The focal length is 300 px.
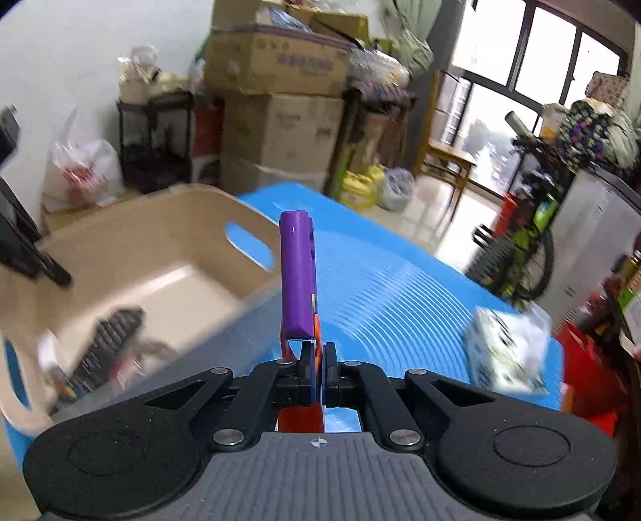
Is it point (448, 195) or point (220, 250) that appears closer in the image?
point (220, 250)

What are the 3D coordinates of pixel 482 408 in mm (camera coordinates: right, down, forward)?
(41, 32, 62)

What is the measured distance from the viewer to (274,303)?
23.9cm

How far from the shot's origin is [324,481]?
45 millimetres

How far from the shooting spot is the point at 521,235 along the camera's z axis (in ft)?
2.54

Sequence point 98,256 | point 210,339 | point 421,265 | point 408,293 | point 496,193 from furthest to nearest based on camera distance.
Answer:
point 496,193, point 421,265, point 408,293, point 98,256, point 210,339

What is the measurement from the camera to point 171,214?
1.074ft

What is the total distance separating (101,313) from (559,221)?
77.14 inches

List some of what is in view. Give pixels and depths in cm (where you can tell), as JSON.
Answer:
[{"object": "basket", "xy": [152, 256], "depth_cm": 33.7}, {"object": "bicycle", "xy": [521, 248]}]

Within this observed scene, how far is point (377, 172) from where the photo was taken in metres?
1.63

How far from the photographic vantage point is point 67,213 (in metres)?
0.79

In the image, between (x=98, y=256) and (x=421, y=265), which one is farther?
(x=421, y=265)

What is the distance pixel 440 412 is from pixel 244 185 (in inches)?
43.24

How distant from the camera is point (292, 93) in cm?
85.1

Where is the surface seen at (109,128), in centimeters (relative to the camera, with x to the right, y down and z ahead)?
(-87.3, -64.1, 89.6)

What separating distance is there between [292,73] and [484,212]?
214.0 centimetres

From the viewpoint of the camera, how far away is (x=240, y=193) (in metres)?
1.08

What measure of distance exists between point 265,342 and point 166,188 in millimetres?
1014
